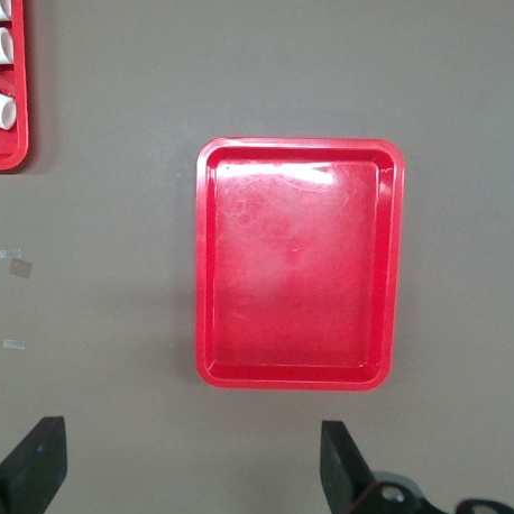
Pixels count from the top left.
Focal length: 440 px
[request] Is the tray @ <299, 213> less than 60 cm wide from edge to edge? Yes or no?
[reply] yes
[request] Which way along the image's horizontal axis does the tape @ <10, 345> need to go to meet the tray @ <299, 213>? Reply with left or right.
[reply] right
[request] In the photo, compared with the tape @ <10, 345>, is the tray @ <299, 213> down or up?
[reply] up
